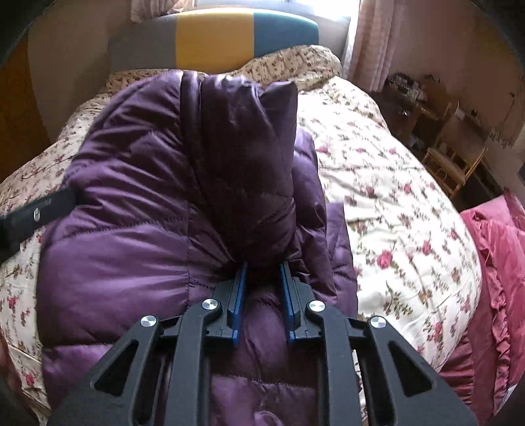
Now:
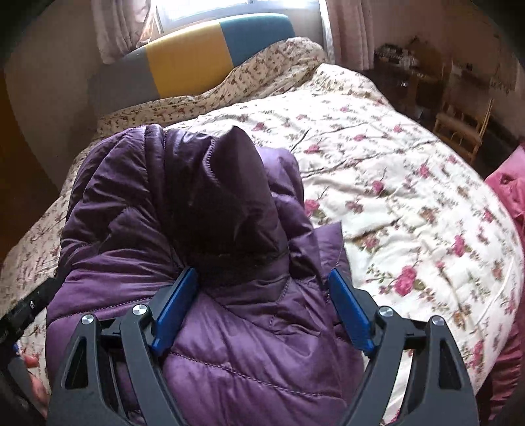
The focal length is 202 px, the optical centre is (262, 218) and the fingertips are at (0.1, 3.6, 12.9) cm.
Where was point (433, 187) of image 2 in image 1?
[412, 202]
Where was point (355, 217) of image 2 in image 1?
[350, 208]
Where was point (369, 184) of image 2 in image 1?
[363, 187]
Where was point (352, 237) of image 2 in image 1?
[347, 220]
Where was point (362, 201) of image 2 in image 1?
[356, 197]
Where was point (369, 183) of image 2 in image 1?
[363, 186]
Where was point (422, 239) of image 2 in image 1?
[398, 235]
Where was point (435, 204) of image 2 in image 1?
[411, 214]
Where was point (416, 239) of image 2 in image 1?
[394, 234]
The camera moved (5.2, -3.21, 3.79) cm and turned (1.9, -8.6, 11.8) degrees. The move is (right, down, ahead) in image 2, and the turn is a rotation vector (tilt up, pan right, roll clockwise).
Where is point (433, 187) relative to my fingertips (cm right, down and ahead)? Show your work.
Same point in image 1: (412, 202)
Lens distortion: too large to triangulate
Depth ≈ 19.0 cm
Right of the camera ≈ 22.4 cm
Down from the camera ≈ -4.0 cm
Offset = (right, down, depth) - fingertips = (22.4, -4.0, 19.0) - (0.1, 3.6, 12.9) = (22.3, -7.6, 6.1) cm
Would the fingertips close on that exact spot? no
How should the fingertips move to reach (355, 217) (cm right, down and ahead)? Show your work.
Same point in image 1: (350, 208)
Lens distortion: small
Without the rotation = (350, 208) rotated by (-1.9, 8.6, -11.8) degrees = (385, 192)
Parallax in x = 385 - 355 = 30 px
Pixels from centre = 385 - 262 = 123 px
Depth = (focal length * move right - pixels from centre * move ahead) / parallax = (202 * 5.2 - 123 * 3.79) / 30 = (1050.4 - 466.17) / 30 = 584.23 / 30 = 19.5 cm
Right of the camera ≈ 9.7 cm
Down from the camera ≈ -0.1 cm
Offset = (right, down, depth) - fingertips = (9.7, -0.1, 19.5) - (0.1, 3.6, 12.9) = (9.6, -3.7, 6.6) cm
Would the fingertips close on that exact spot? no
